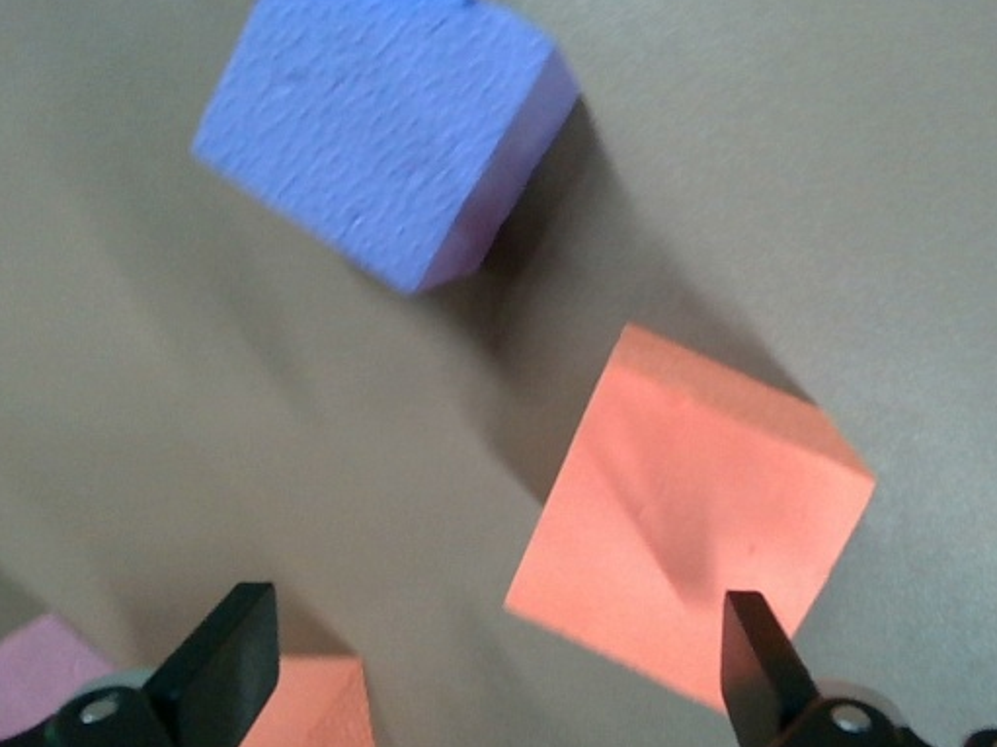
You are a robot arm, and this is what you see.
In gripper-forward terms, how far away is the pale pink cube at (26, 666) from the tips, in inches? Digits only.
2.9

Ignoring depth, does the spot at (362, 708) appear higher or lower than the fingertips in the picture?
lower

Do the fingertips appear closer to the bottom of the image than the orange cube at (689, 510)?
yes

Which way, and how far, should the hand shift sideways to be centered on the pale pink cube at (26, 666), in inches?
left 6.3

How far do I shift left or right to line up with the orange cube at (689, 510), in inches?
right 1.6

